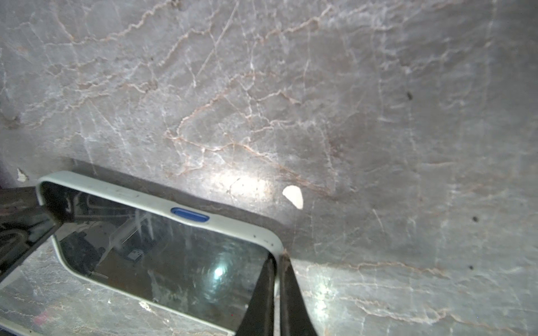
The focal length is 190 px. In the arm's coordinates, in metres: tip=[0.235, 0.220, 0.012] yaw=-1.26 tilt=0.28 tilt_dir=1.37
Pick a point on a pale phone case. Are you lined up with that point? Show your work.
Pale phone case: pixel (224, 225)
Spot straight below the gripper: (278, 253)
Gap right in the picture ≈ -0.028 m
Gap up in the picture ≈ 0.017 m
Picture right, in the arm's axes = (cos(yaw), sin(yaw)) = (cos(-1.26), sin(-1.26)) = (0.306, -0.952)
Picture up, in the arm's axes = (-sin(yaw), cos(yaw)) = (0.952, 0.306)
Move = gap right × picture right + gap up × picture up = -0.028 × (0.306, -0.952) + 0.017 × (0.952, 0.306) = (0.008, 0.032) m
Goal = tip + move = (0.235, 0.220) + (0.008, 0.032) = (0.243, 0.252) m
Length of the move = √(0.008² + 0.032²) = 0.033 m
Lined up (within 0.02 m)? 0.033 ≥ 0.02, so no
